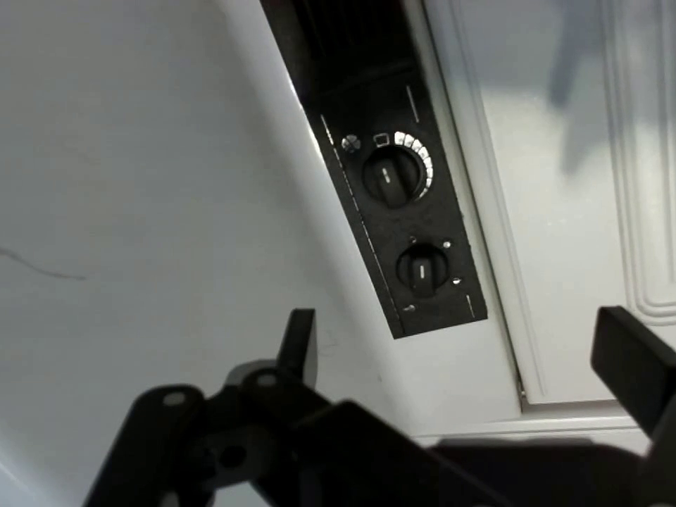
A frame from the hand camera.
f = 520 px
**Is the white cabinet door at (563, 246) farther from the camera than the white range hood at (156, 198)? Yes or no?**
Yes.

